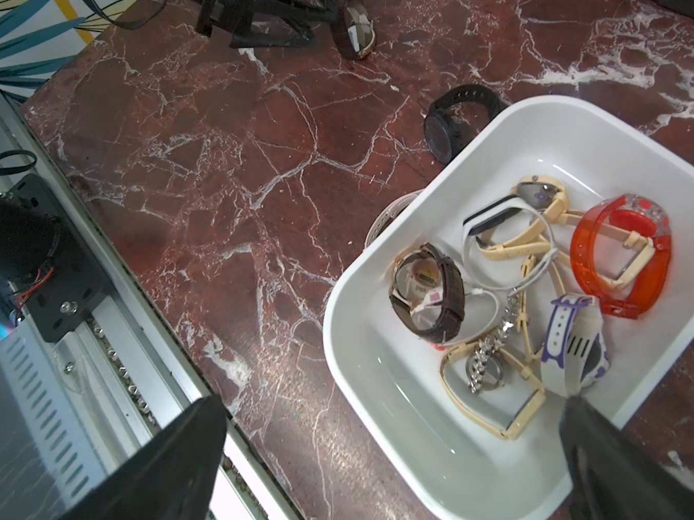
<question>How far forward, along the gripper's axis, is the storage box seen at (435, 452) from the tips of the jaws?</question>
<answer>3.0in</answer>
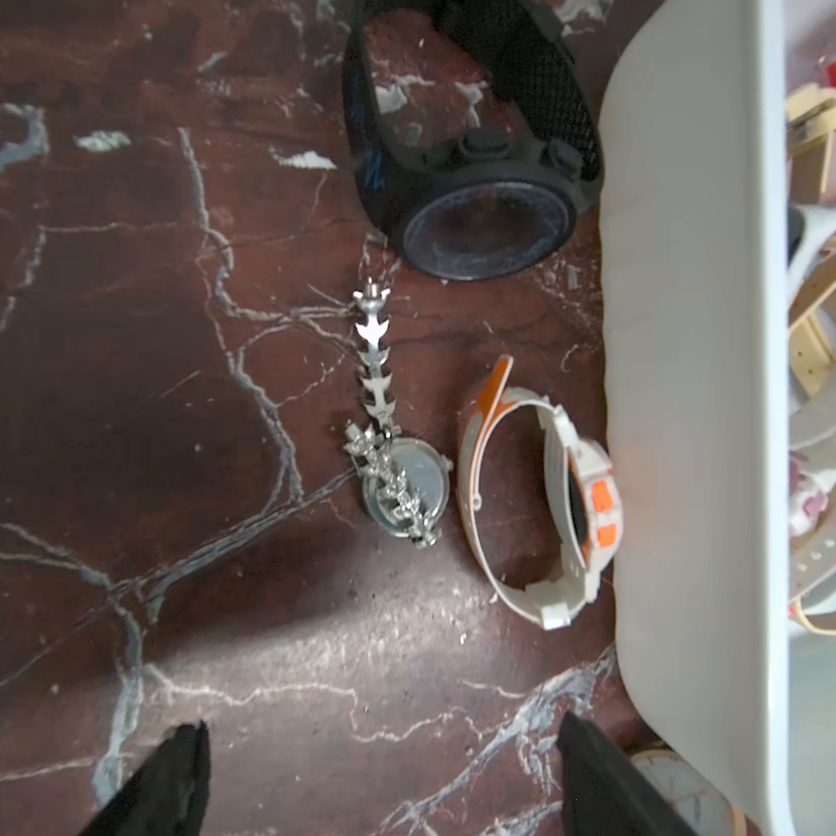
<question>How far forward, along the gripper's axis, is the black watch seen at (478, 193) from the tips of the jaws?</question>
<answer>2.4in</answer>
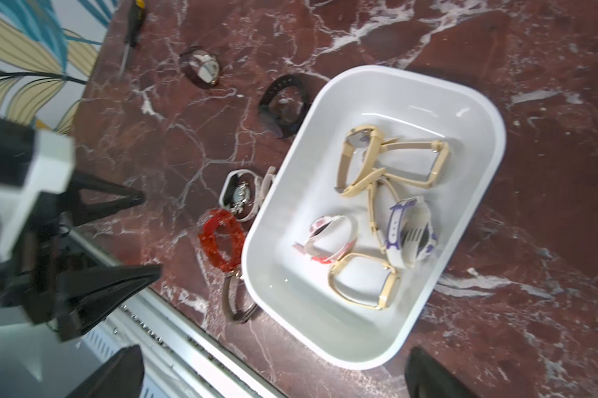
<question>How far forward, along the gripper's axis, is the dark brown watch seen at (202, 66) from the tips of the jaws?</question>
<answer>15.8in</answer>
